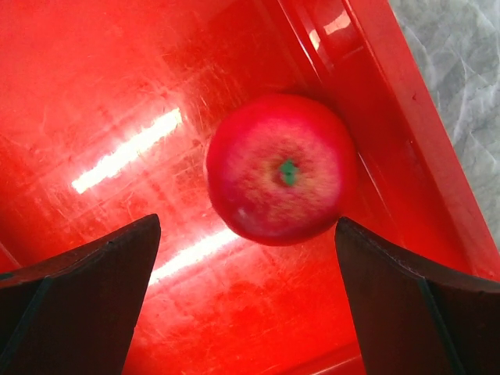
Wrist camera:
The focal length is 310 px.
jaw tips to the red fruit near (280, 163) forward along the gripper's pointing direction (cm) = 2.0
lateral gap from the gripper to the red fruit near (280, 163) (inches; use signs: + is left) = -0.6
